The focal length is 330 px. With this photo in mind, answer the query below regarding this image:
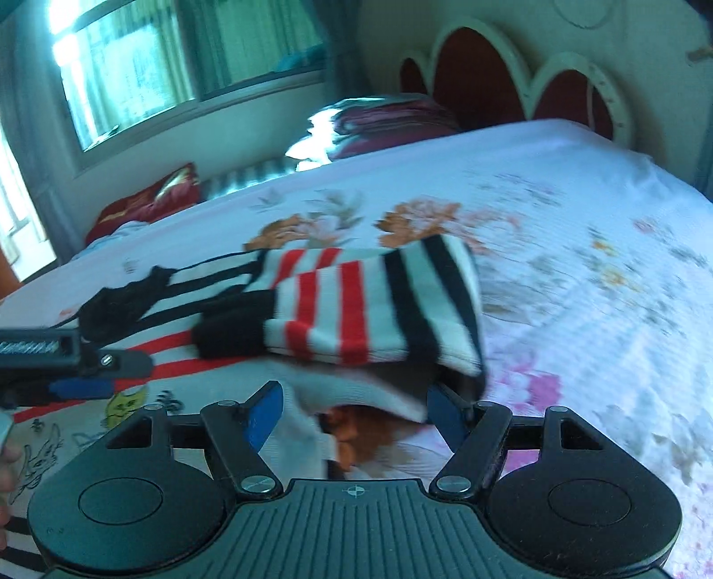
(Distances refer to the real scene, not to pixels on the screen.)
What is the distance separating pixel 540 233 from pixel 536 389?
0.633ft

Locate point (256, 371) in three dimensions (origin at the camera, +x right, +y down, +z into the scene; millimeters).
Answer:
(-70, 45, 229)

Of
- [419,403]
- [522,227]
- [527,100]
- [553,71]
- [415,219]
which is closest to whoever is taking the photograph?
[419,403]

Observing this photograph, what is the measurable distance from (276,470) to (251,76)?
2.205 meters

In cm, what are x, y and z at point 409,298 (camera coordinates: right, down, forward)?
(3.8, -0.7, 23.1)

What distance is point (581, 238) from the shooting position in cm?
29.1

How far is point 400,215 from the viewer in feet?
1.237

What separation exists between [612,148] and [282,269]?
0.664 m

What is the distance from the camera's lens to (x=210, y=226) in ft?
1.483

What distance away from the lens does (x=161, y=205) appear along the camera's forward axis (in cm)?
126.1

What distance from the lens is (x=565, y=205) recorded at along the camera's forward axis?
341 millimetres

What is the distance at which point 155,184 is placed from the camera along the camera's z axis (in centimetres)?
155.1

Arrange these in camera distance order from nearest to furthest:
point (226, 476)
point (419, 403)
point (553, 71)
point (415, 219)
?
point (226, 476)
point (419, 403)
point (415, 219)
point (553, 71)

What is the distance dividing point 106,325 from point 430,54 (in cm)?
175.3

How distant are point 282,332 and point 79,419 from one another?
8.69 inches

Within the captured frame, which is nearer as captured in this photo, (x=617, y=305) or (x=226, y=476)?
(x=226, y=476)

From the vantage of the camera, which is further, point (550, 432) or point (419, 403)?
point (419, 403)

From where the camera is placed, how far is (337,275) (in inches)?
10.94

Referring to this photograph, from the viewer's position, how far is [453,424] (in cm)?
9.6

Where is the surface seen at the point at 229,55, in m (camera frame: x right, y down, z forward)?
(-0.763, -1.541, 1.492)

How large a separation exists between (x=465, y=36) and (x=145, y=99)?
175.7 cm

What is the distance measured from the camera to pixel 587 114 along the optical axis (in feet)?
2.035

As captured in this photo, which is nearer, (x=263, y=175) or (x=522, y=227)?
(x=522, y=227)
